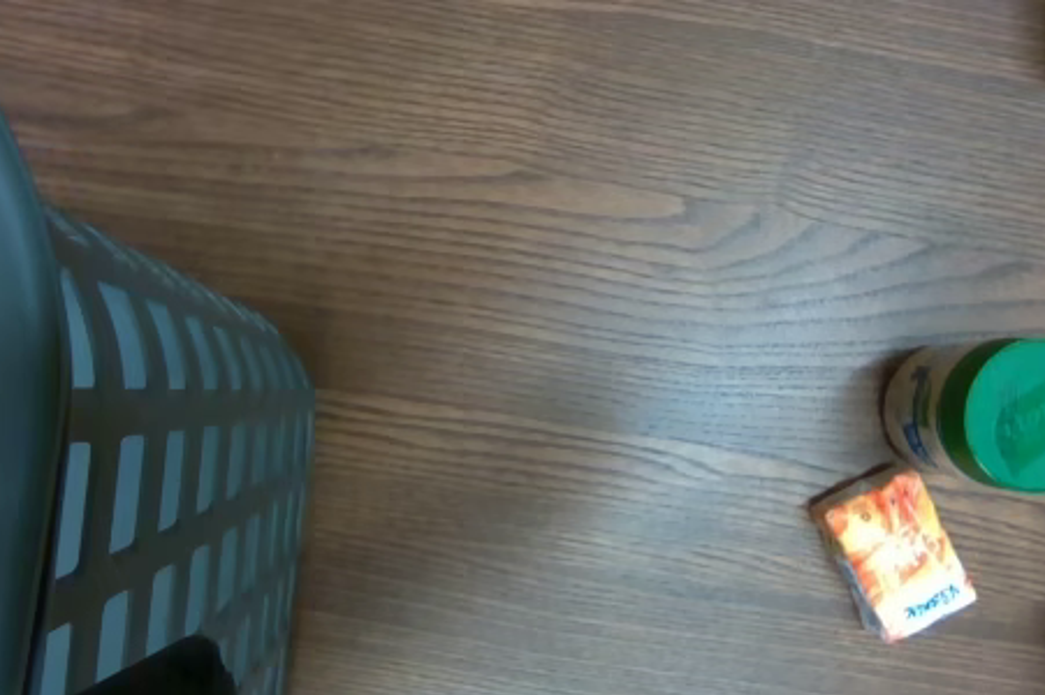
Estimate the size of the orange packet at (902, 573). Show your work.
True span ~ 8.0 cm
Edge pixels: (858, 480), (928, 626)
Span in pixels = sqrt((928 - 858)**2 + (626 - 480)**2) = 162 px
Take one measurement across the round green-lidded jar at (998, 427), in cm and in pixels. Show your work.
True span ~ 6.1 cm
Edge pixels: (998, 339), (998, 485)
Span in pixels = 485 - 339 = 146 px
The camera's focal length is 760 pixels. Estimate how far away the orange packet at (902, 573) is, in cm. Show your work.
Distance from the camera = focal length * true span / span in pixels = 760 * 8.0 / 162 = 37.5 cm
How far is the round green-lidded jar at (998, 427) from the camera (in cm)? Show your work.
Distance from the camera = focal length * true span / span in pixels = 760 * 6.1 / 146 = 31.8 cm
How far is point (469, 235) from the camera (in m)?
0.375
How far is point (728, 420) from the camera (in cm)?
38.8
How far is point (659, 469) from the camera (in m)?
0.387
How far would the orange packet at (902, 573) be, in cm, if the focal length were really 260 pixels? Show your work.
Distance from the camera = focal length * true span / span in pixels = 260 * 8.0 / 162 = 12.8 cm
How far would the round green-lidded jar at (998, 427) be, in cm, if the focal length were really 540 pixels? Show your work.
Distance from the camera = focal length * true span / span in pixels = 540 * 6.1 / 146 = 22.6 cm
